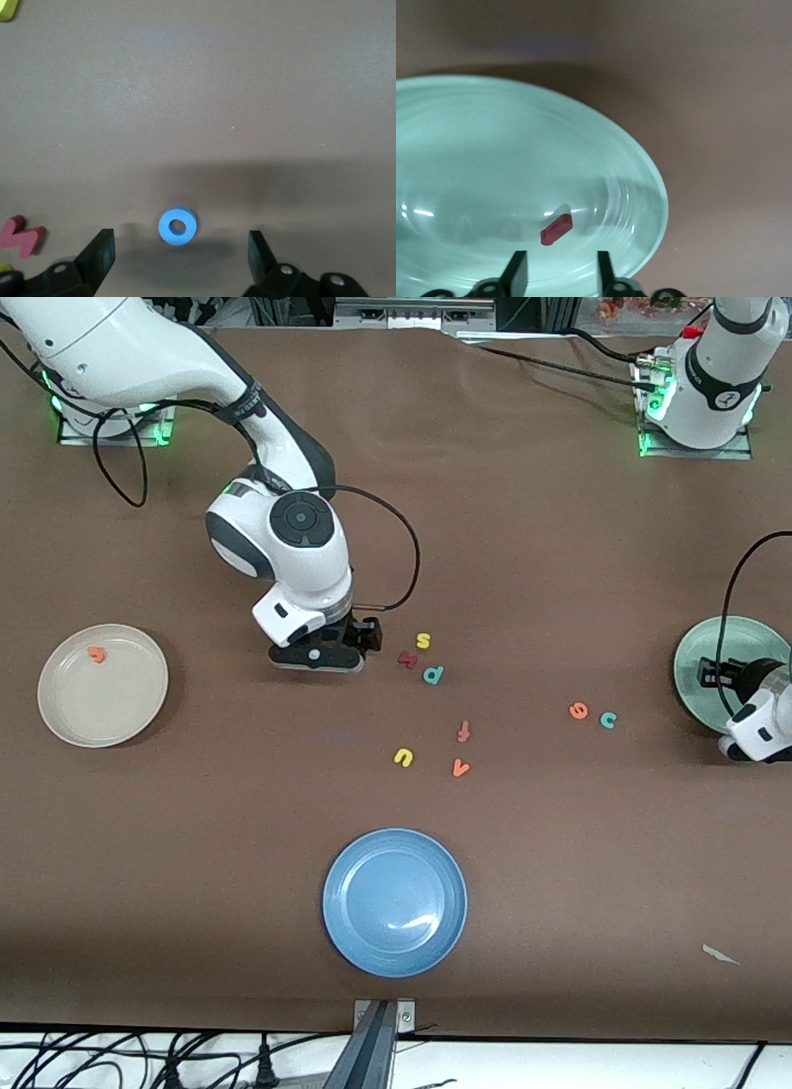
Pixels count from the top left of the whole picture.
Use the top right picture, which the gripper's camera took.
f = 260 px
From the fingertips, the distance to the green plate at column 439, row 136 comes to 0.102 metres.
